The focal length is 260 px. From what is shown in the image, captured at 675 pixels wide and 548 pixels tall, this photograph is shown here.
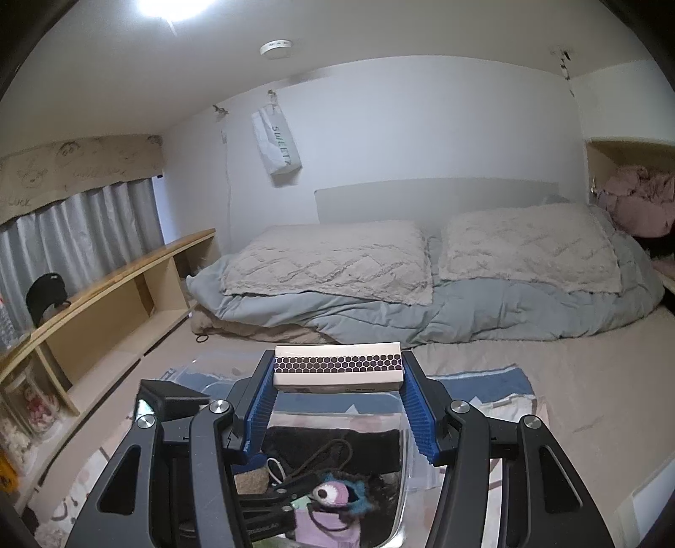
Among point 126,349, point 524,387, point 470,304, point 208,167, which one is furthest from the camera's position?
point 208,167

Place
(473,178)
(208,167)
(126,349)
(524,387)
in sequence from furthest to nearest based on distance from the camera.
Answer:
(208,167)
(473,178)
(126,349)
(524,387)

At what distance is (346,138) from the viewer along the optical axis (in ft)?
3.10

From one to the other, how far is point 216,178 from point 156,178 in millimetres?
414

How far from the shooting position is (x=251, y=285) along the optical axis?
0.79m

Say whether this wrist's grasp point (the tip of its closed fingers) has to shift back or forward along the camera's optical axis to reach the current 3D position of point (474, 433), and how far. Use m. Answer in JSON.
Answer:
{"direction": "back", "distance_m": 0.069}

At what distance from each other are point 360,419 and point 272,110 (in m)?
1.12

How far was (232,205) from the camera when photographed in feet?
3.73

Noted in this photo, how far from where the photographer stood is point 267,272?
80.0cm

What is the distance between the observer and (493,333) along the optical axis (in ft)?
2.01

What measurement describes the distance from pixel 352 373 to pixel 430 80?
1.18m

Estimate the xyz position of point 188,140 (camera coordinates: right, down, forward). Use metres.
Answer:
(-0.778, -0.770, 1.012)

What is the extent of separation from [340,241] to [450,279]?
0.37m

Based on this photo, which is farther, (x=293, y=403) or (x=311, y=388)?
(x=293, y=403)

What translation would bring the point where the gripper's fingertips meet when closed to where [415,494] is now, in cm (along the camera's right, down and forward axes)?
(6.2, 13.5, 3.2)

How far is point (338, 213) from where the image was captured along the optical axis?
42.36 inches

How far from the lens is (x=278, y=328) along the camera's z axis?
0.79 metres

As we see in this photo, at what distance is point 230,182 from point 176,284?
0.54 m

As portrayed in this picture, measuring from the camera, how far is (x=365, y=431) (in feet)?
1.38

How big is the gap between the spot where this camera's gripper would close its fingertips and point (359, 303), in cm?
58.5

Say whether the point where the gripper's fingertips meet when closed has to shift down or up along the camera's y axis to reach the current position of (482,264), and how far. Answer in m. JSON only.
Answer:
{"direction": "up", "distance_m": 0.109}

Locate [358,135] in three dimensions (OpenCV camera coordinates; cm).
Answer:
(7.6, -63.1, 93.3)

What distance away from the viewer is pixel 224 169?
1.06 metres

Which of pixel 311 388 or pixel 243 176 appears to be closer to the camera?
pixel 311 388

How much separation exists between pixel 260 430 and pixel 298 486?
142mm

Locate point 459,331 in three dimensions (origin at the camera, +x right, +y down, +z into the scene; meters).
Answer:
(0.315, 0.108, 0.628)
